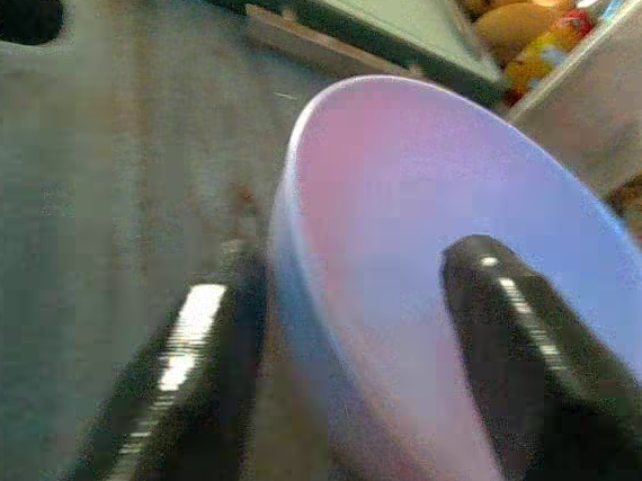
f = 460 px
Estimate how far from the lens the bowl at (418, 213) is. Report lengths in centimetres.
18.3 cm

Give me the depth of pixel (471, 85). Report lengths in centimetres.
31.5 cm

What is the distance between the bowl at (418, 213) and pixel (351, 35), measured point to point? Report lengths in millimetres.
139 mm

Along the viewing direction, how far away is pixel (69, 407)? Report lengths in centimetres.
10.4 cm

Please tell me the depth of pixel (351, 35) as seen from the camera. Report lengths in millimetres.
265 mm

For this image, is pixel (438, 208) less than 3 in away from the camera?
nope

